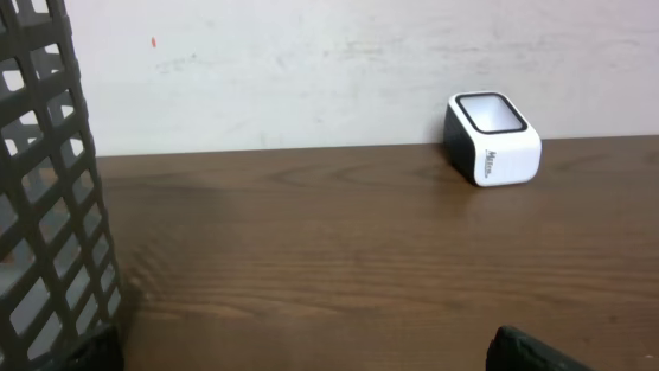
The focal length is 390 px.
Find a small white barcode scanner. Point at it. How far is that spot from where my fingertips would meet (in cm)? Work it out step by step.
Where the fingertips would meet: at (298, 347), depth ≈ 9.5 cm
Small white barcode scanner: at (492, 141), depth ≈ 45.3 cm
Forward = object depth - fingertip depth = 45.3 - 9.5 = 35.8 cm
Right of the fingertips ≈ 22.5 cm
Down from the fingertips ≈ -11.6 cm
Distance = √(forward² + right² + down²) = √(35.8² + 22.5² + (-11.6)²) = 43.8 cm
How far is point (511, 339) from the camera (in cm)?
8.5
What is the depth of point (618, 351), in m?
0.274
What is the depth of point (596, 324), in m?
0.295
